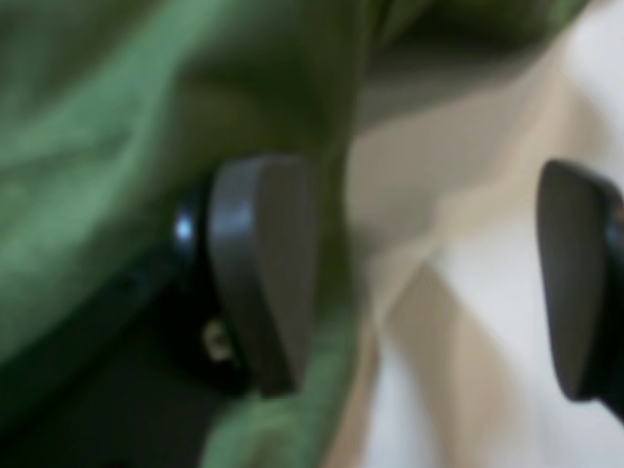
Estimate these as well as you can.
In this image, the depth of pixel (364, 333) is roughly 156 millimeters.
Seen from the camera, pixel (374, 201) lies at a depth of 150 millimeters.
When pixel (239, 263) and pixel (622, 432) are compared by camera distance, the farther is pixel (622, 432).
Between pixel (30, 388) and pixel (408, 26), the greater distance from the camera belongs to pixel (408, 26).
